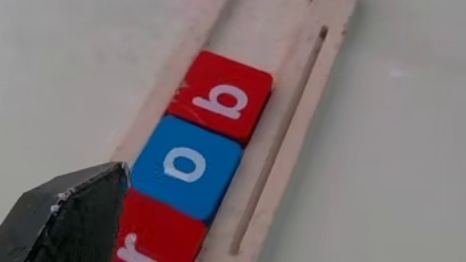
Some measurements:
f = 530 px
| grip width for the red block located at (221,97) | 3.2 centimeters |
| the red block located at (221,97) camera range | 19.8 centimeters |
